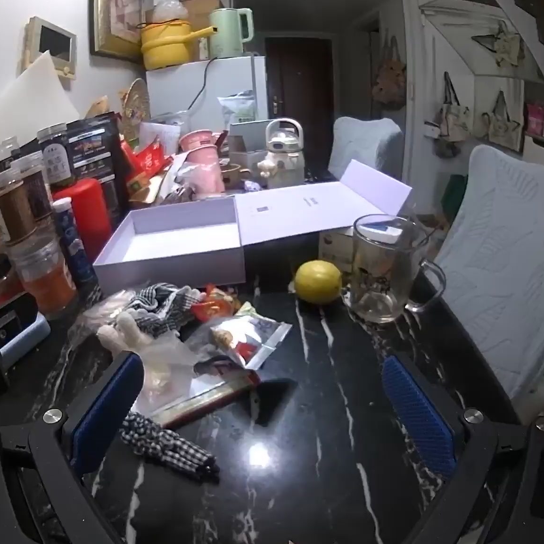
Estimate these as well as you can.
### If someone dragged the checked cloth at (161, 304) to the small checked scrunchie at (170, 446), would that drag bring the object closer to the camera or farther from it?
closer

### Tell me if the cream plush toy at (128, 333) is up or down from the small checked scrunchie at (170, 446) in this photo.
up

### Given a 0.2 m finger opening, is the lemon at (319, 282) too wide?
no

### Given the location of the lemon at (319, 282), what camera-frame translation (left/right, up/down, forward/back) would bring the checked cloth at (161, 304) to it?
0.186 m to the right; 0.027 m up; 0.010 m forward

